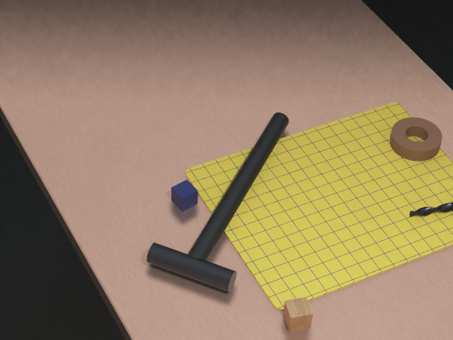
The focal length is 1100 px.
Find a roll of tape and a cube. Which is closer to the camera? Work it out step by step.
Roll of tape: pixel (413, 146), depth ≈ 151.1 cm
Cube: pixel (297, 314), depth ≈ 128.8 cm
Compare the depths: 128.8 < 151.1
Closer: cube
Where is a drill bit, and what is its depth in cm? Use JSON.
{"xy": [432, 210], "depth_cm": 143.9}
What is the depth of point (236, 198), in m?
1.43
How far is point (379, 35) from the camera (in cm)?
172.5
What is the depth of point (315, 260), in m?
1.38
